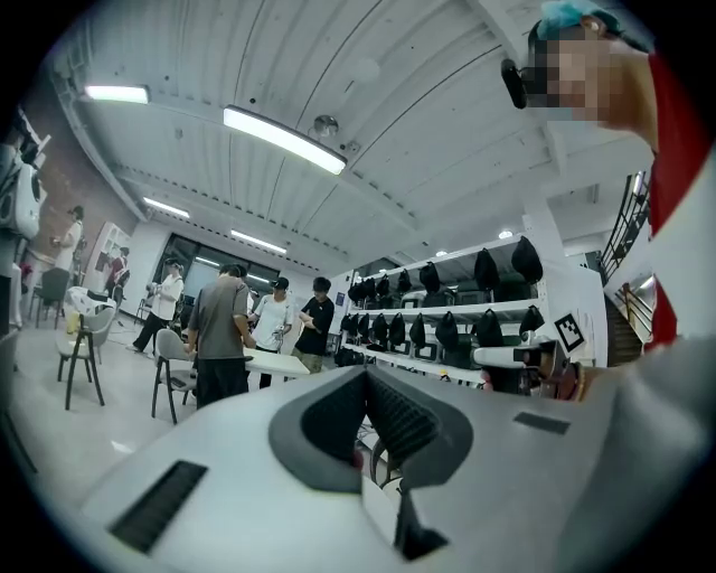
Report the depth value at the point at column 486, row 297.
Roughly 1.08 m.
the depth at the point at column 237, row 191?
Its depth is about 2.19 m.
Which is nearest the camera out of the point at column 509, row 362 and the point at column 418, row 238?
The point at column 509, row 362 sits closer.
ok so the point at column 327, row 217 and the point at column 286, row 143, which one is further away from the camera in this shot
The point at column 327, row 217 is deeper.
What distance is there between the point at column 420, row 232 and the point at column 418, row 238?
~0.16 m
What's the range from the camera to the point at column 420, row 232?
Depth: 2.32 m.
Next, the distance between the point at column 327, row 217 and the point at column 286, row 143.
Close to 1.55 m.
